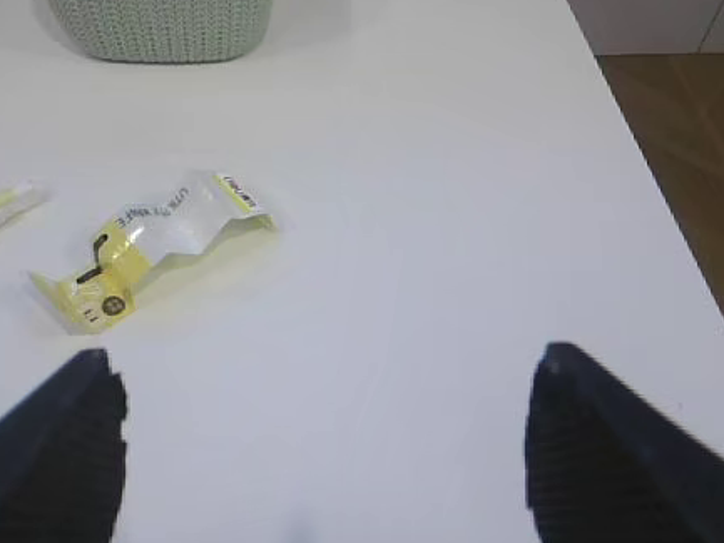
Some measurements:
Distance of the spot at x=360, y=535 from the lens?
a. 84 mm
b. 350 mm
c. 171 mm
b. 350 mm
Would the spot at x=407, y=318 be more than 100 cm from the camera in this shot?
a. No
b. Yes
a. No
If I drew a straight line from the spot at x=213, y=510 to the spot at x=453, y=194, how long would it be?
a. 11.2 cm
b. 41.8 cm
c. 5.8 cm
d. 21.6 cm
d. 21.6 cm
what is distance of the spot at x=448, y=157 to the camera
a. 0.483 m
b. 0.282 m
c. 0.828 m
a. 0.483 m
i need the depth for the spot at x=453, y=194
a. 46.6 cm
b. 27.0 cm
a. 46.6 cm
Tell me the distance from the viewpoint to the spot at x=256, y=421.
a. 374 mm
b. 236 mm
a. 374 mm
